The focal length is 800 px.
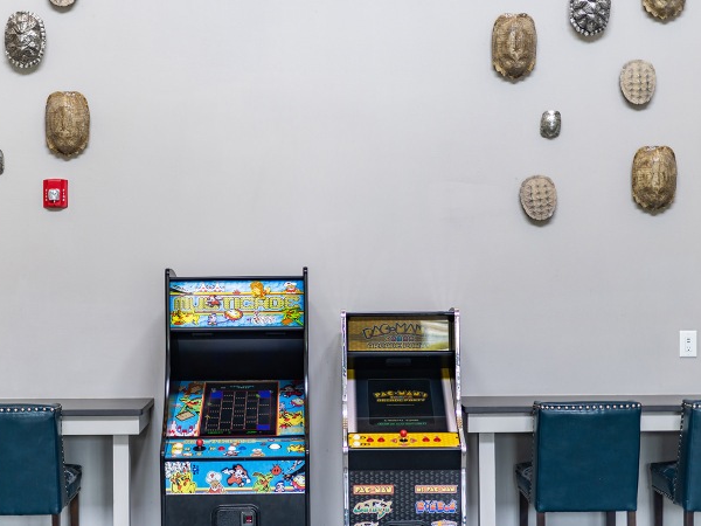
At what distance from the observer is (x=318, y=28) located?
13.1 feet

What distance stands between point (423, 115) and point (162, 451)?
2034 mm

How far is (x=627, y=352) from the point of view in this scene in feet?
13.2

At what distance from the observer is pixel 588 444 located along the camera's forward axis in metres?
3.39

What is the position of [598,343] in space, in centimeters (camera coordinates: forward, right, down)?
(403, 123, 40)

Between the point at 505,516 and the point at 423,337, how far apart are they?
3.72 ft

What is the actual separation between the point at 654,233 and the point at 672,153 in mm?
399

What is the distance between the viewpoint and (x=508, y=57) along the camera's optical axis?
156 inches

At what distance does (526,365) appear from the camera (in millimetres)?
4016

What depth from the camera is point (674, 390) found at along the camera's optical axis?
4.04 m

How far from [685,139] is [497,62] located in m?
1.01

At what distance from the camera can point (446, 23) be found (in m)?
4.01

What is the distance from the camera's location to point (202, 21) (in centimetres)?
396

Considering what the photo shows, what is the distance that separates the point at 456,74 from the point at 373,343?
4.72 feet

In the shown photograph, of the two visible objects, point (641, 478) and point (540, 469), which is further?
point (641, 478)

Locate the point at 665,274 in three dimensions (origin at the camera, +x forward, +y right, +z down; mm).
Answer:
(4051, 1562, 55)

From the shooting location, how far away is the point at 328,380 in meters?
4.00

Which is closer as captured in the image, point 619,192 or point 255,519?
point 255,519

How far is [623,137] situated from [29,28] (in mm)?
2988

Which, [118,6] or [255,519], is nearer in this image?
[255,519]

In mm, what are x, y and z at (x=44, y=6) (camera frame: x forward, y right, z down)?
(3915, -1523, -1279)
